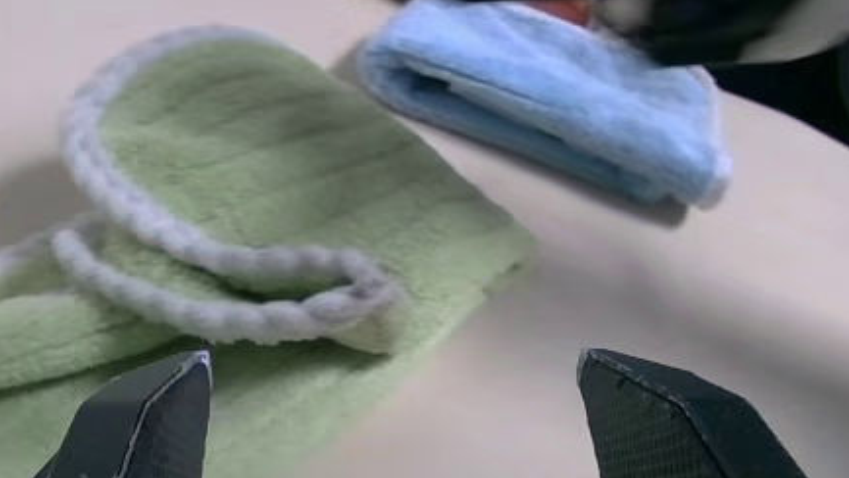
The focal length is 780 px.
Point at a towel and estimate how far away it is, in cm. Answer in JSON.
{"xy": [549, 91], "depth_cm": 35.9}
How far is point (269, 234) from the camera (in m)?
0.202
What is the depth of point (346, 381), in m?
0.205
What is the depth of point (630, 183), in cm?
36.5
